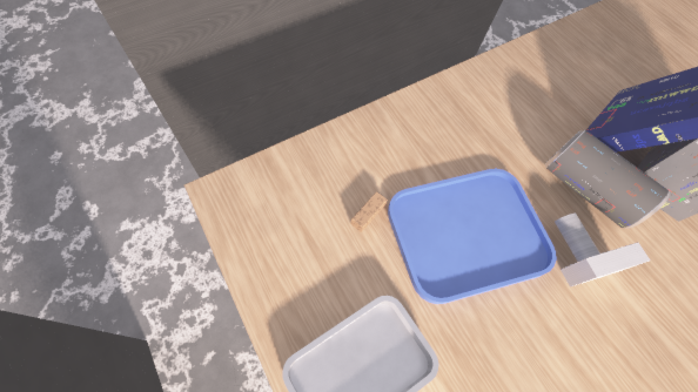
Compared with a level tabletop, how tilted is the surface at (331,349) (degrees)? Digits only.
0
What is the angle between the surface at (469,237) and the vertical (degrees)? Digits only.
90
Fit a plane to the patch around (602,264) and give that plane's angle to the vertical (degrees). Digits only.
90
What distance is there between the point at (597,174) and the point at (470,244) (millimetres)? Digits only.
174
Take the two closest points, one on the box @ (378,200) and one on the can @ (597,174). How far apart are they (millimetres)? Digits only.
219
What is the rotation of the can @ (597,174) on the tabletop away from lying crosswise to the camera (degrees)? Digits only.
47
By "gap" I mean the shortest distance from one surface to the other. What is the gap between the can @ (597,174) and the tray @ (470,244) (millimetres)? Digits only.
43
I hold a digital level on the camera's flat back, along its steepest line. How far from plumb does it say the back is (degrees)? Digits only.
65
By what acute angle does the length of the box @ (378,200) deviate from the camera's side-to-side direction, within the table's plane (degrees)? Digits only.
50
